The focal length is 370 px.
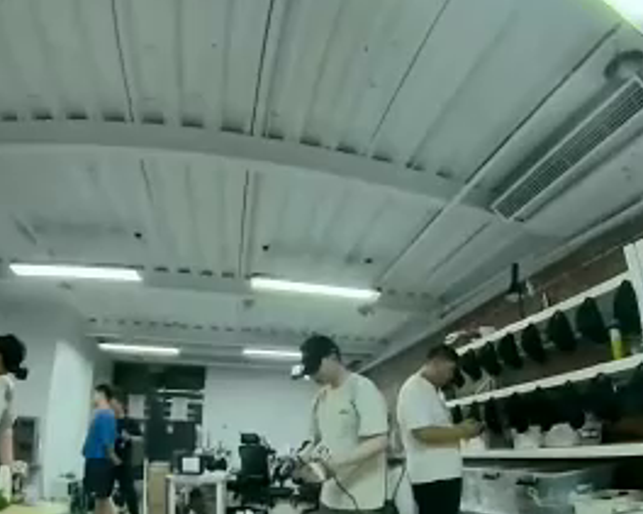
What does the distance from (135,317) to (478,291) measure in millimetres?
4773

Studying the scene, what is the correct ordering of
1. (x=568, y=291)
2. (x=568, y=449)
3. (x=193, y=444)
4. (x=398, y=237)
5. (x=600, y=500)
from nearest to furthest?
(x=600, y=500) → (x=568, y=449) → (x=568, y=291) → (x=398, y=237) → (x=193, y=444)

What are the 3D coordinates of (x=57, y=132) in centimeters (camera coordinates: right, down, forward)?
(-168.7, -86.8, 219.8)

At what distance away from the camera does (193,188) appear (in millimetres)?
3010

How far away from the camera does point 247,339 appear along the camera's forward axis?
530.5cm

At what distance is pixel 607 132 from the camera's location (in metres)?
1.814

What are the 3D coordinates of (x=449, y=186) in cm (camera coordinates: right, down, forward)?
(95.1, -56.2, 274.2)

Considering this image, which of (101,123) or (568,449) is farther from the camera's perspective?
(101,123)

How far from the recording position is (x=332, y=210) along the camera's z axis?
10.774 ft

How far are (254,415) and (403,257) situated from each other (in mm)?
3203

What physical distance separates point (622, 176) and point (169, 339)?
18.053 feet

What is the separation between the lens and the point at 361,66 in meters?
2.047

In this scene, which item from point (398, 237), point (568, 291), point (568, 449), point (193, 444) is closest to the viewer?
point (568, 449)

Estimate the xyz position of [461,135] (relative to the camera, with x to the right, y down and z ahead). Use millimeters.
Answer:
(921, -859, 2427)

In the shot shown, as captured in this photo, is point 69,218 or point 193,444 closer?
point 69,218

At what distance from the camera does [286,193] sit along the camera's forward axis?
10.126 ft

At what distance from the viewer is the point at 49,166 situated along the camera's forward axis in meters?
2.635

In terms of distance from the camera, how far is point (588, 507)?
1.402 m

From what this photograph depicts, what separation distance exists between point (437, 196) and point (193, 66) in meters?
1.782

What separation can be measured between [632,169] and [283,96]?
2.235 m

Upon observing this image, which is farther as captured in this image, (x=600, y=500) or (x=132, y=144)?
(x=132, y=144)

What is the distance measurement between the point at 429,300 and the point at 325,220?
2.165m

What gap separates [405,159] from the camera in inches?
105.27
